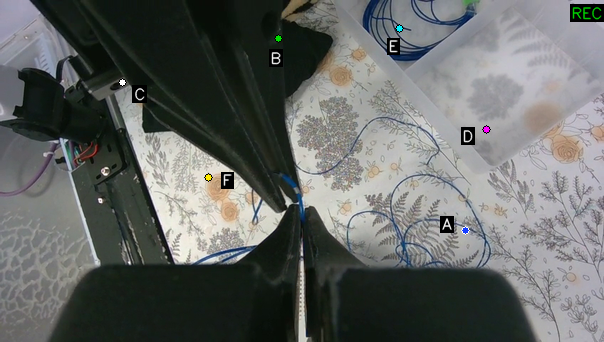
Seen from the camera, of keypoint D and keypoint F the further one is keypoint F.
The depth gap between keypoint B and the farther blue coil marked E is 31 cm.
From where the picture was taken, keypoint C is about 13 cm away.
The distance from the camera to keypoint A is 37 cm.
